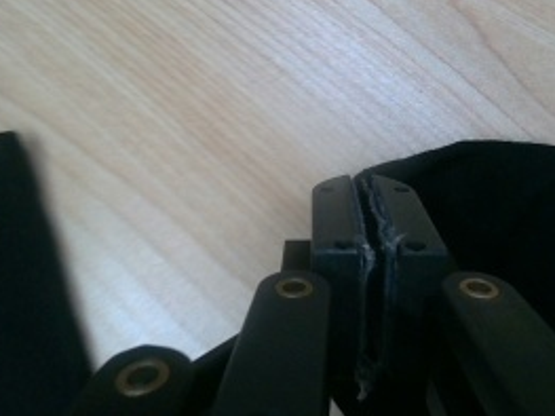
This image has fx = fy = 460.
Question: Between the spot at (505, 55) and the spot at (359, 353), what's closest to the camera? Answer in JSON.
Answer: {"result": "spot at (359, 353)"}

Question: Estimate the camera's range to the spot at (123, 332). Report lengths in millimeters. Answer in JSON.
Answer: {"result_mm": 126}

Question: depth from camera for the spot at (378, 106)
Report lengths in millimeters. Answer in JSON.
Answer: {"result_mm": 124}

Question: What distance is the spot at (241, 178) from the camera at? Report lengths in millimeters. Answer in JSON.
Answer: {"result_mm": 128}

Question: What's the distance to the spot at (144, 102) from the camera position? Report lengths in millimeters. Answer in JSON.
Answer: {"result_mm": 139}

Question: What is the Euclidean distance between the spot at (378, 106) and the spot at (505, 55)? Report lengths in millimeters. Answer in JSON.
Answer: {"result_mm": 37}

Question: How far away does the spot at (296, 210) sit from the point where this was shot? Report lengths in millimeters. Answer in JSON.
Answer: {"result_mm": 123}

